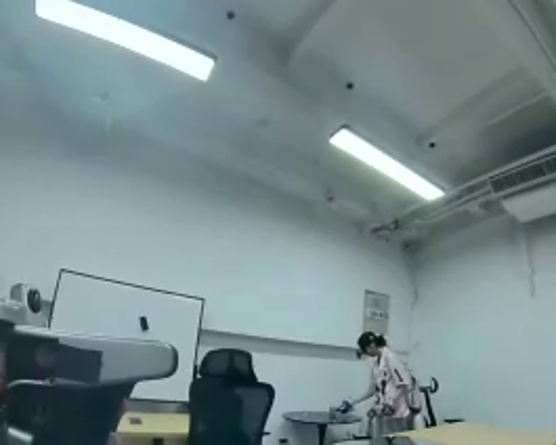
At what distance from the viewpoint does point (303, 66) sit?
268.3 centimetres

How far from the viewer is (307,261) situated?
146.29 inches

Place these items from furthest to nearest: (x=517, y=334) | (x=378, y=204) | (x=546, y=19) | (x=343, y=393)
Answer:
(x=378, y=204), (x=343, y=393), (x=517, y=334), (x=546, y=19)

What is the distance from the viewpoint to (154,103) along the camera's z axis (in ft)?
10.733

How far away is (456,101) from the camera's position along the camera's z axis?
2549mm

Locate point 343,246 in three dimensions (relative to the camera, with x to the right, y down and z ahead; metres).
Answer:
(0.806, 0.294, 3.984)

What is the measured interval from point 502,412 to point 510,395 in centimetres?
22.0

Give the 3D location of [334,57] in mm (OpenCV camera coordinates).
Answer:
(391, -1363, 2544)

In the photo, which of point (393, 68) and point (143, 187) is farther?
point (143, 187)

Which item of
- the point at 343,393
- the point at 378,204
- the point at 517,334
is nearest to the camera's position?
the point at 517,334

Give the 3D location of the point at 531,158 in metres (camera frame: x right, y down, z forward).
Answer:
(2.057, -0.654, 2.120)

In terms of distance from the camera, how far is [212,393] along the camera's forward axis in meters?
1.746

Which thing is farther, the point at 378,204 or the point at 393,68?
the point at 378,204

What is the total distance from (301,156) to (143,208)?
1705 millimetres

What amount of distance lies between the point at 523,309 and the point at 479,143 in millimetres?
1903

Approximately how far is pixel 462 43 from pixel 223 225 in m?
2.750

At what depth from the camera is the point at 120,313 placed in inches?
102.92

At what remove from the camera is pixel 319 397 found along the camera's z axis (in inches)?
126.75

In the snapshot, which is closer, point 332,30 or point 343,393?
point 332,30

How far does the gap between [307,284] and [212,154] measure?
69.08 inches

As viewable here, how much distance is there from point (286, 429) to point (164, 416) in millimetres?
1359

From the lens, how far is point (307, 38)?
230.1 cm

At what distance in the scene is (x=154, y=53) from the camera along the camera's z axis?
2.059 metres
